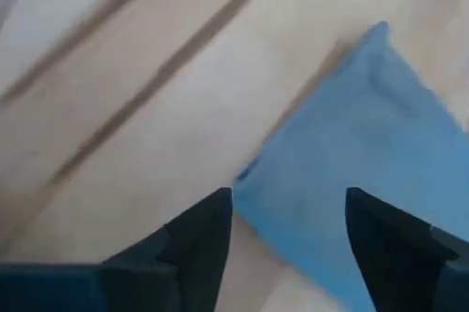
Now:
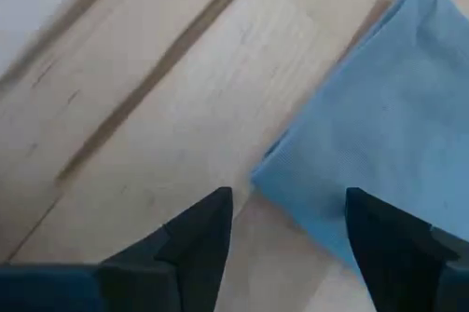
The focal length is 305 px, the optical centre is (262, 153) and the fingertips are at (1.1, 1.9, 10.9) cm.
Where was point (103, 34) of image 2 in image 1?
[103, 55]
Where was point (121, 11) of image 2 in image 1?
[122, 35]
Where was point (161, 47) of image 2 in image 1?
[151, 71]
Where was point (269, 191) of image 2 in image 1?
[244, 209]
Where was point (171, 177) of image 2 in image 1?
[156, 188]
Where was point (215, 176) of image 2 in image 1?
[195, 190]
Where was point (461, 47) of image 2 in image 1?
[405, 90]
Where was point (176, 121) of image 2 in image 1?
[161, 139]
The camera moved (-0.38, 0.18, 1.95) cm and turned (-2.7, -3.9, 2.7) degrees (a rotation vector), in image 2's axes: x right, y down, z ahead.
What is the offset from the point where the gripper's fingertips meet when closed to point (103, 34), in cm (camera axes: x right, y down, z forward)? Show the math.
Same point in image 1: (103, 55)
Lens distortion: small
Corrected for the turn = (103, 55) rotated by (2.7, 3.9, -2.7) degrees = (122, 49)
Disparity in x = 122 - 103 = 19 px
Pixels from centre = 122 - 262 = -140 px
Depth = (focal length * move right - pixels from centre * move ahead) / disparity = (305 * (-0.38) - (-140) * 1.95) / 19 = (-115.9 - (-273)) / 19 = 157.1 / 19 = 8.3 cm
Right of the camera = (x - centre x) * depth / focal length = (103 - 262) * 8.3 / 305 = -4.3 cm
Down from the camera = (y - centre y) * depth / focal length = (34 - 153) * 8.3 / 305 = -3.2 cm
Offset = (right, down, depth) - fingertips = (-4.3, -3.2, 8.3) - (1.1, 1.9, 10.9) = (-5.4, -5.1, -2.6) cm
Between the fingers? no
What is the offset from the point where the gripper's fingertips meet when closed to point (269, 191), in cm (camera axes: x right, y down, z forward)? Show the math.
Same point in image 1: (244, 209)
Lens distortion: small
Corrected for the turn = (244, 209) rotated by (2.7, 3.9, -2.7) degrees = (267, 194)
Disparity in y = 194 - 191 = 3 px, too small to triangulate
Estimated depth ~ 10.6 cm
Right of the camera = (x - centre x) * depth / focal length = (269 - 262) * 10.6 / 305 = 0.2 cm
Down from the camera = (y - centre y) * depth / focal length = (191 - 153) * 10.6 / 305 = 1.3 cm
Offset = (right, down, depth) - fingertips = (0.2, 1.3, 10.6) - (1.1, 1.9, 10.9) = (-0.9, -0.6, -0.3) cm
Between the fingers? yes
